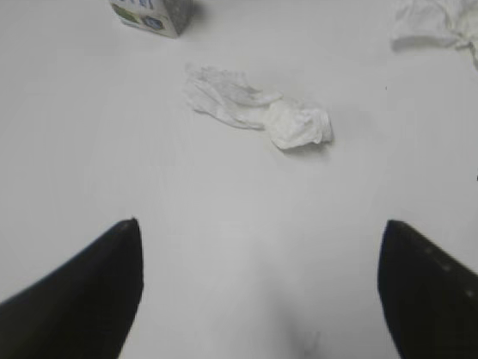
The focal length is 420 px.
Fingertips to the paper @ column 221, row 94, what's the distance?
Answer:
Estimated at 0.233 m.
